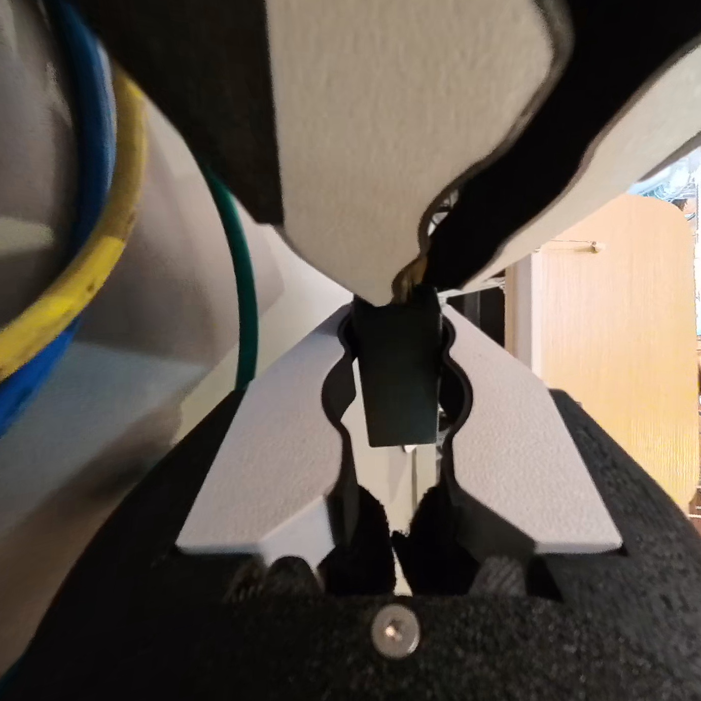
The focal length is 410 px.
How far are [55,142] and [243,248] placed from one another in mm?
53

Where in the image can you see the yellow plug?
(411,279)

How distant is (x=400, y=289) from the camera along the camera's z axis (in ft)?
0.302

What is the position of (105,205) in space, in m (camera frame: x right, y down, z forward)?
(-0.051, -0.032, 0.097)

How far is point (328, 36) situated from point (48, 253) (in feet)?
0.322

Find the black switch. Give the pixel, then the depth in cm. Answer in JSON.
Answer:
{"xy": [397, 379], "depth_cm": 12.1}

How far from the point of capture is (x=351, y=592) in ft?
0.289

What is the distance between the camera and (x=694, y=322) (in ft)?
1.336

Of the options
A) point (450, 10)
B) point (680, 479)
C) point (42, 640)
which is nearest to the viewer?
point (450, 10)

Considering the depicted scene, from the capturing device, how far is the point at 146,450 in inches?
5.09

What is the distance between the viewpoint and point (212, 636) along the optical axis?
5.2 cm

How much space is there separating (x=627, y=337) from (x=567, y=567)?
16.91 inches

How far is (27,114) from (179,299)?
2.22 inches

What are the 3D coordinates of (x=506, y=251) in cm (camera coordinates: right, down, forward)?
(3.4, -2.1, 8.2)

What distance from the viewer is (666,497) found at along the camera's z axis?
6.3cm

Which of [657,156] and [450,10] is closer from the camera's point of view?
[450,10]

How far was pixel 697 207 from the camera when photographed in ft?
12.978

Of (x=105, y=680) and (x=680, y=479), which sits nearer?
(x=105, y=680)

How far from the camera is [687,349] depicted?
40.4 centimetres
